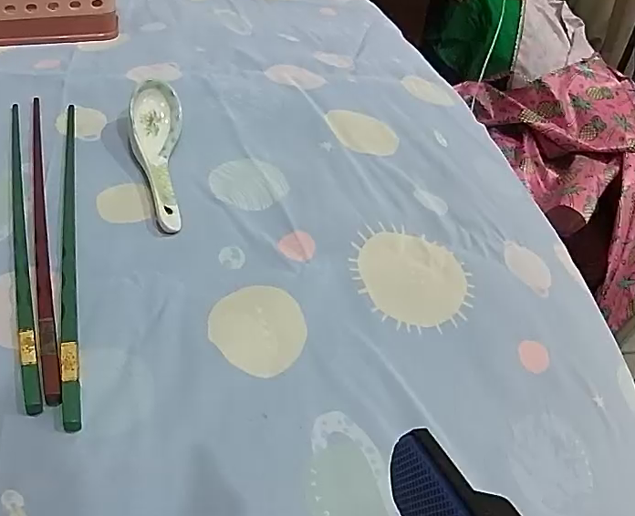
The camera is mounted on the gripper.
Operator: the depth at the blue spotted cloth seen at 345,401 in centimeters? Tell me briefly.
Robot: Roughly 23.3 centimetres from the viewpoint.
Operator: what is distance of the point at 394,261 to the camera
(in centimeters) Tell me briefly.
Robot: The camera is 30.1 centimetres from the point at 394,261.
Operator: Checking: how far is the blue spotted cloth seen at 345,401 from the point at 394,261 in centimeters? Tell me briefly.
Robot: 9.4 centimetres or so.
